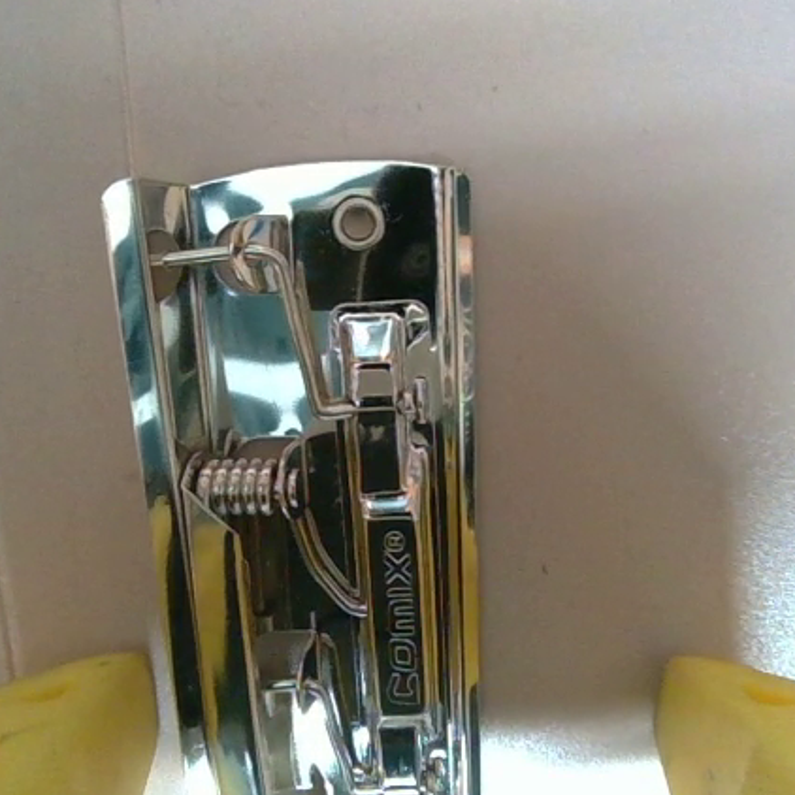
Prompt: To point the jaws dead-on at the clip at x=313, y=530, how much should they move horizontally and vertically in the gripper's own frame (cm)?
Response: 1.1 cm to the left / 2.2 cm up

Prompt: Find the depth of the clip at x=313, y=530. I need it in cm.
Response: 8.7 cm

